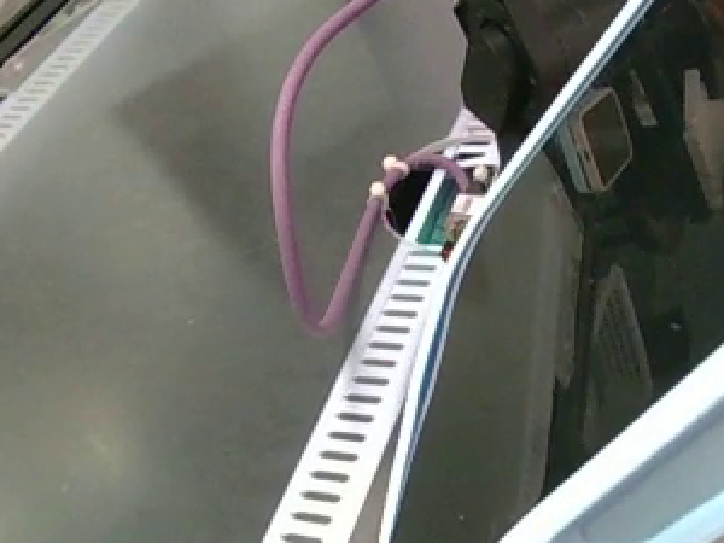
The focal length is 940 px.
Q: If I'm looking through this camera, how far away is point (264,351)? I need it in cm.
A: 49.4 cm
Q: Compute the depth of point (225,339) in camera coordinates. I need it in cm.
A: 50.7 cm
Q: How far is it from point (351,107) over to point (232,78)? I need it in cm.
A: 11.2 cm
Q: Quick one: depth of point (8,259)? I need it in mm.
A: 607 mm
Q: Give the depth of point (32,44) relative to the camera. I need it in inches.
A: 32.2 in
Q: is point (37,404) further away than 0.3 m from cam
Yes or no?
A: yes
